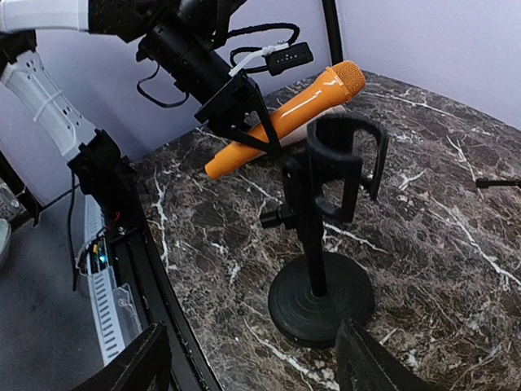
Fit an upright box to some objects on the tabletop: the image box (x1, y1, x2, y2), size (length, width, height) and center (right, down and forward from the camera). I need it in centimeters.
- black cup holder stand: [260, 115, 388, 349]; [10.7, 10.2, 21.8]; [4.3, 3.7, 21.6] cm

